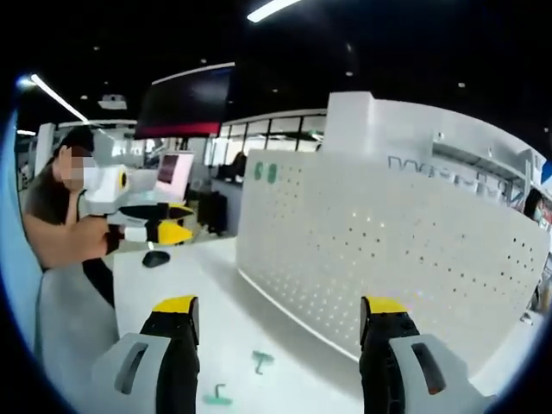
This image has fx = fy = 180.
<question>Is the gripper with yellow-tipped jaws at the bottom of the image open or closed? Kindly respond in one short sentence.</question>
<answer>The gripper is open.</answer>
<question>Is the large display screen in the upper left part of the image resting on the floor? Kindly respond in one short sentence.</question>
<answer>No, the display screen is not resting on the floor.</answer>
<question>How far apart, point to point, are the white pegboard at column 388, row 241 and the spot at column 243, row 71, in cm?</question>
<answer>I'd say 350 cm.</answer>
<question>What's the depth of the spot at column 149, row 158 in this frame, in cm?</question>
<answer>I'd estimate 362 cm.</answer>
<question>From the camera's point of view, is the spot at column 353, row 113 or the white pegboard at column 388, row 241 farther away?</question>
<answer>It would be the spot at column 353, row 113.</answer>
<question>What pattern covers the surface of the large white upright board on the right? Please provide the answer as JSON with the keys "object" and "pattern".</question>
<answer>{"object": "large white upright board", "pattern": "rows of small holes"}</answer>
